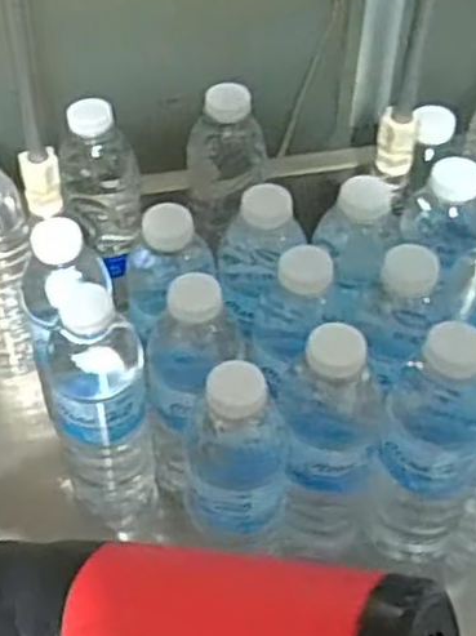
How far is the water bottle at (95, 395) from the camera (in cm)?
60.8
